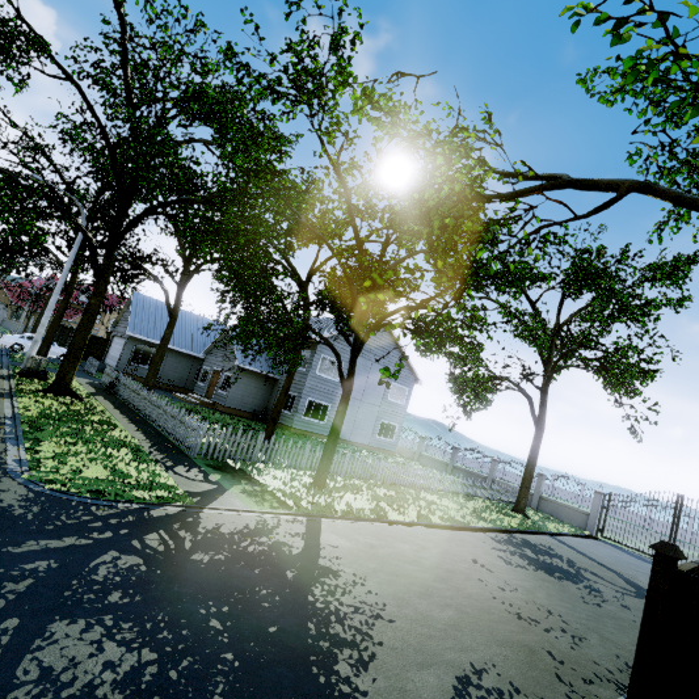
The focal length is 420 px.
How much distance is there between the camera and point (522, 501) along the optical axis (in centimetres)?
2121

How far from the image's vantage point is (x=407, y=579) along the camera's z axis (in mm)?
7952

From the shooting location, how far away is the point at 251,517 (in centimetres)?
910

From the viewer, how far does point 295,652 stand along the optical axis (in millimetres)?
4724

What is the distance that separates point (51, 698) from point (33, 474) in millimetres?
5896

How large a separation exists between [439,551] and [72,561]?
816 cm

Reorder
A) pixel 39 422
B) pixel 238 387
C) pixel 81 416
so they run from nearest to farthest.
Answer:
1. pixel 39 422
2. pixel 81 416
3. pixel 238 387

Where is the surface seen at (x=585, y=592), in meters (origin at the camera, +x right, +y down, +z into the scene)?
(6.25, 6.42, 10.58)

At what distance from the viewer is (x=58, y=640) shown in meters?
3.98

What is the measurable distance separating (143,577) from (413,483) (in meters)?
15.3

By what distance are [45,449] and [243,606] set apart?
22.3 feet

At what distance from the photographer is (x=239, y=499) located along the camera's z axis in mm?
10125

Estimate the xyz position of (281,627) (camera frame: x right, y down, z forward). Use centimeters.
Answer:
(-83, 342, 515)

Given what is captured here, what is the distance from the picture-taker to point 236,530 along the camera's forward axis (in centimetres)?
805

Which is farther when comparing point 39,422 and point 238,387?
point 238,387

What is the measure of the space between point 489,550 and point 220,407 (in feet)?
68.3

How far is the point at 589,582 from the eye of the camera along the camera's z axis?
1166 centimetres

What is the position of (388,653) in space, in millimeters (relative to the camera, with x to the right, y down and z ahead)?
(505, 3849, 5197)

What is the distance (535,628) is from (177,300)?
978 inches

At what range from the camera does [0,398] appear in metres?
14.1

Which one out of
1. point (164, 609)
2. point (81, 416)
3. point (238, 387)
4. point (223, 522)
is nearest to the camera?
point (164, 609)

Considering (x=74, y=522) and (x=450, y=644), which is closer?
(x=450, y=644)

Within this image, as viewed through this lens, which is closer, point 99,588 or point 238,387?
point 99,588
